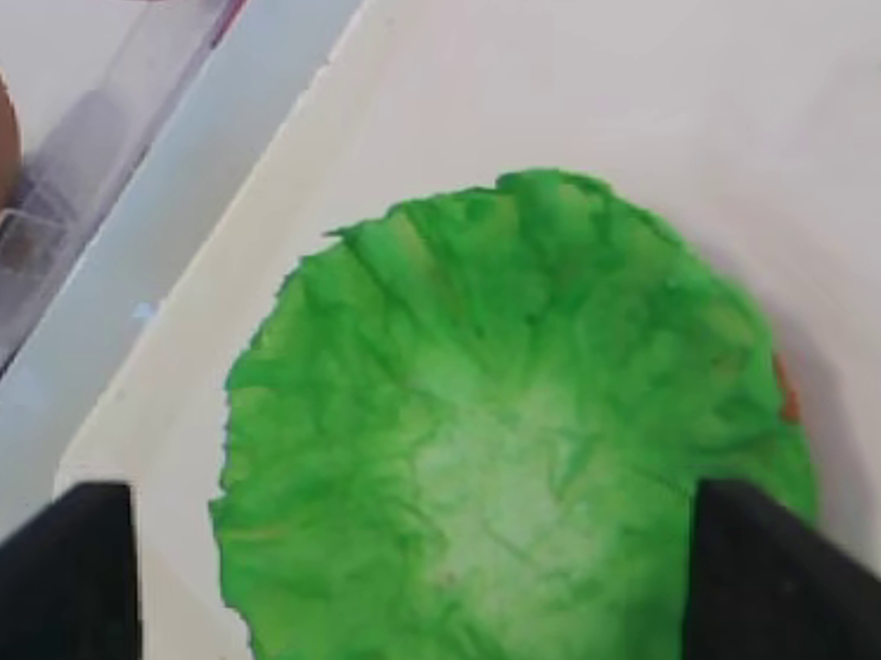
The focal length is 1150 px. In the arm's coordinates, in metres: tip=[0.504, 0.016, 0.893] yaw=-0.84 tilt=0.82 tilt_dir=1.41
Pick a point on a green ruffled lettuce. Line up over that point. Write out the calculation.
Green ruffled lettuce: at (489, 391)
Spot straight below the gripper: (734, 571)
Error right in the image ≈ -0.039 m
Error up in the image ≈ 0.033 m
Image right, in the arm's axes = (cos(yaw), sin(yaw)) = (cos(-0.84), sin(-0.84)) = (0.667, -0.745)
Image up, in the arm's axes = (-sin(yaw), cos(yaw)) = (0.745, 0.667)
Move = error right · image right + error up · image up = -0.039 · (0.667, -0.745) + 0.033 · (0.745, 0.667) = (-0.001, 0.051) m
Target = tip + move = (0.504, 0.016) + (-0.001, 0.051) = (0.503, 0.067) m
Length of the move = √((-0.001)² + 0.051²) = 0.051 m
Lined up before the move (within 0.02 m)? 0.051 ≥ 0.02, so no
